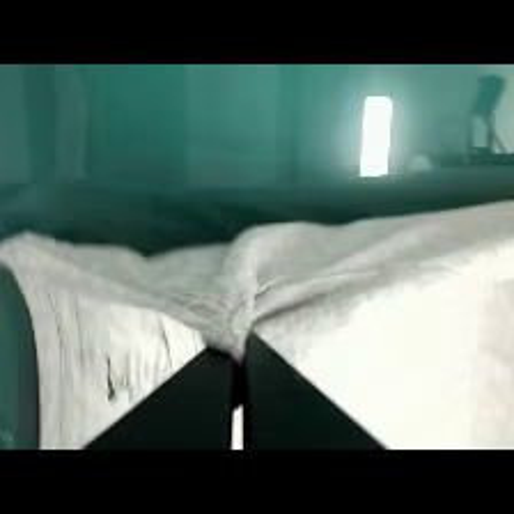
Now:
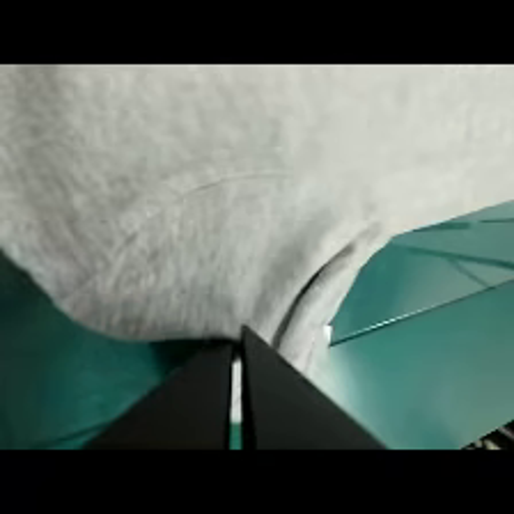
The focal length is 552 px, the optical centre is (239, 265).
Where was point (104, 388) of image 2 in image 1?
out of view
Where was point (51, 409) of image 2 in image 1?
out of view
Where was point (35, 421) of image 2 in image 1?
out of view
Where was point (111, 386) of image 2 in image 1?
out of view
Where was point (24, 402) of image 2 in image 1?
out of view
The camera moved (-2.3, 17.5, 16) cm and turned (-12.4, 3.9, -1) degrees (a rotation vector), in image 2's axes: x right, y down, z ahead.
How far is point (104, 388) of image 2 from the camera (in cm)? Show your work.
In image 1: out of view, so can't triangulate
Depth by eye: about 28.6 cm
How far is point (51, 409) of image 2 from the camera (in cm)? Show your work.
In image 1: out of view, so can't triangulate
Depth by eye: about 27.3 cm
